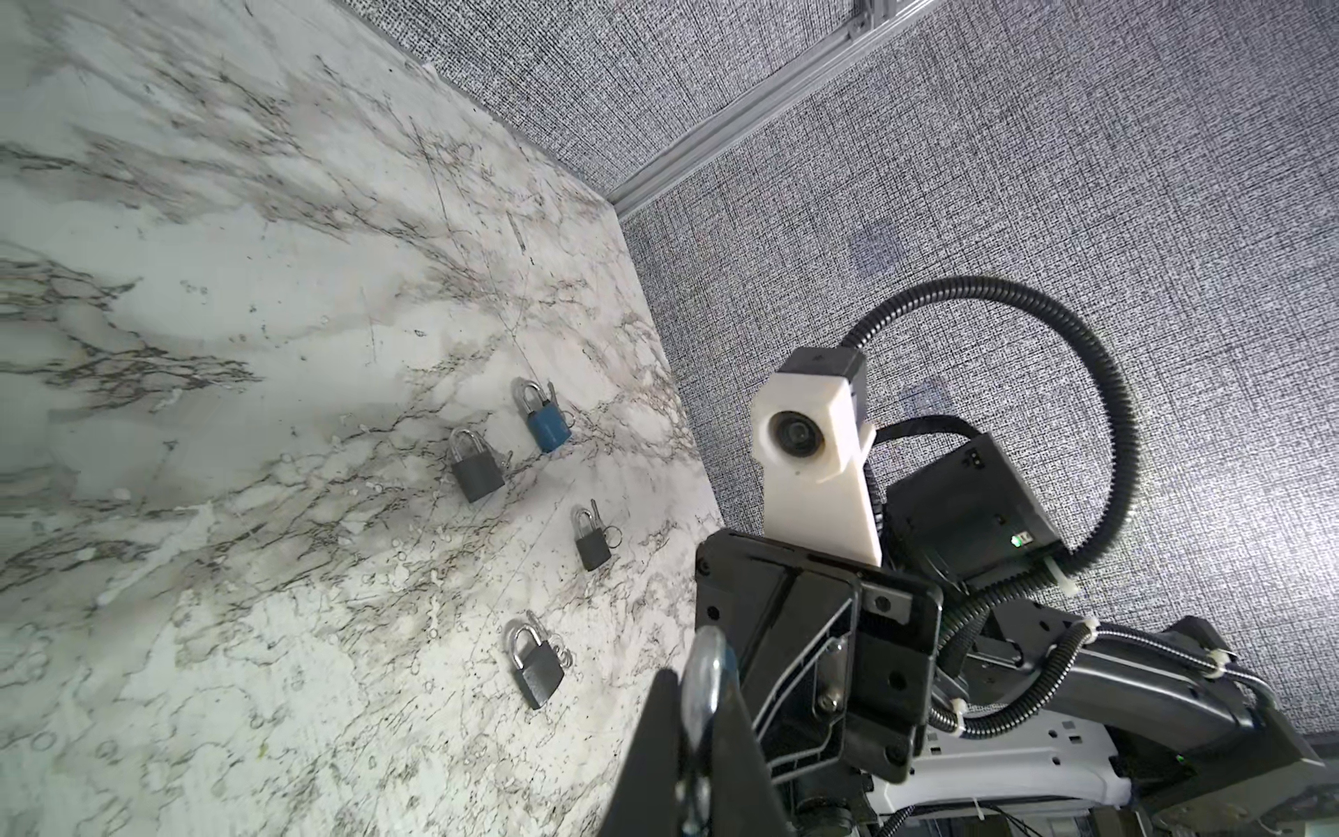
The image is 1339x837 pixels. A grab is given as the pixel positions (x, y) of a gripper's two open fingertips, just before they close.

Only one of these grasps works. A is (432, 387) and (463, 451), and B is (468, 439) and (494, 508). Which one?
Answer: B

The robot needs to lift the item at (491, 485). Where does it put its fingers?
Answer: [[466, 442], [497, 505]]

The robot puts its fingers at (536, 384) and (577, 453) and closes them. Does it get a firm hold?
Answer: No

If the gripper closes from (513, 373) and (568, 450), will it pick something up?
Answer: Yes

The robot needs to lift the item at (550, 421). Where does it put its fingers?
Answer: [[529, 444], [559, 403]]

